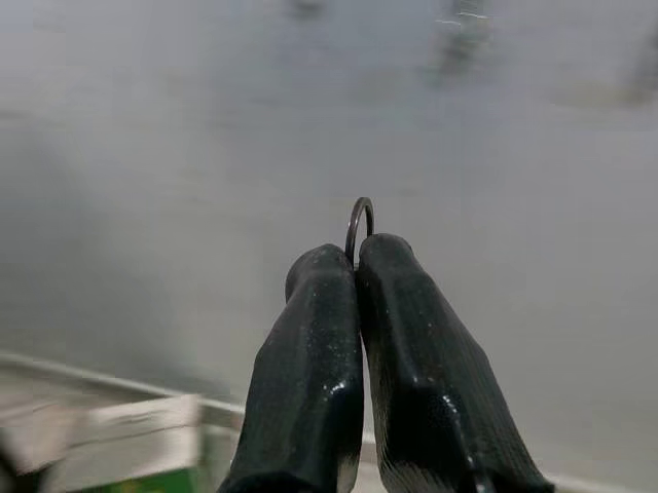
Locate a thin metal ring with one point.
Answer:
(357,214)

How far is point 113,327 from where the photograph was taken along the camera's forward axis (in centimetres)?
104.1

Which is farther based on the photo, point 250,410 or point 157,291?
point 157,291

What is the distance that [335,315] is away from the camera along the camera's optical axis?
0.067 metres

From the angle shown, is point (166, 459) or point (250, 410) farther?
point (166, 459)

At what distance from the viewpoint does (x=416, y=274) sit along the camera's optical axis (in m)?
0.076

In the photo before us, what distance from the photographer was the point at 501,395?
0.062 m

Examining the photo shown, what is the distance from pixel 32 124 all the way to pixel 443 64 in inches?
32.99

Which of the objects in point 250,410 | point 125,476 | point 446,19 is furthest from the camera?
point 125,476

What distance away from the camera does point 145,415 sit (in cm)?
94.0

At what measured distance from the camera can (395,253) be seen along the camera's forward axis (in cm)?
8.6

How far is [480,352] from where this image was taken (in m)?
0.064

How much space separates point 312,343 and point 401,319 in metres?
0.015

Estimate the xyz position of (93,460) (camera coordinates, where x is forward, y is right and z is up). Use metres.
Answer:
(0.878, -0.496, -0.467)

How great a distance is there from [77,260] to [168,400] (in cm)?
38.6

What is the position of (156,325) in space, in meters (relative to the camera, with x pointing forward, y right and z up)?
(0.982, -0.404, -0.201)

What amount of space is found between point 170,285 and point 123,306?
0.172 meters

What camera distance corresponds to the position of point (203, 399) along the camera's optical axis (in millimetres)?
1065
